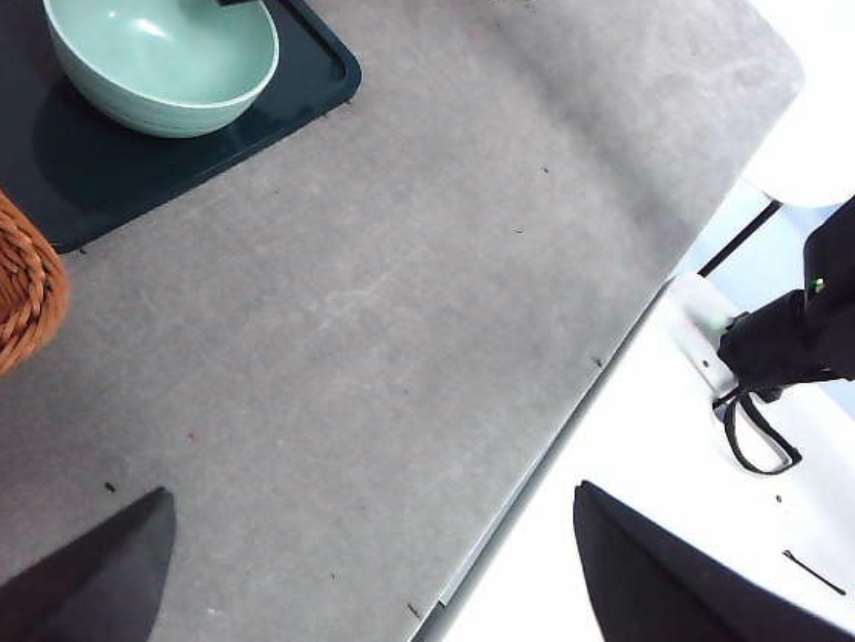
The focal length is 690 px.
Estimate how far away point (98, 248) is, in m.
0.36
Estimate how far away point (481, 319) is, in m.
0.45
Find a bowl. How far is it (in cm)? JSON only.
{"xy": [172, 63], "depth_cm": 42.4}
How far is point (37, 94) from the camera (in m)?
0.38
